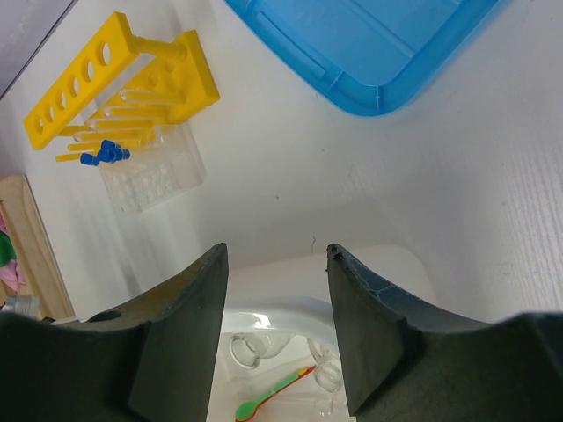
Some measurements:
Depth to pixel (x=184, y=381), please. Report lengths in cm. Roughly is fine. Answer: 8 centimeters.
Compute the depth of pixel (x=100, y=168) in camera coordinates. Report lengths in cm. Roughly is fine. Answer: 50 centimeters.
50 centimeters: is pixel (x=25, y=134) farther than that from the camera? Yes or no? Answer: Yes.
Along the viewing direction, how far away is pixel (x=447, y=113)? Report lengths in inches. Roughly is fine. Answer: 10 inches.
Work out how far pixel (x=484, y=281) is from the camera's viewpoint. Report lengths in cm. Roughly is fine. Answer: 26 centimeters.
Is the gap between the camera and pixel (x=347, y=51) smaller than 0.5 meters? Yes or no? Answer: Yes.
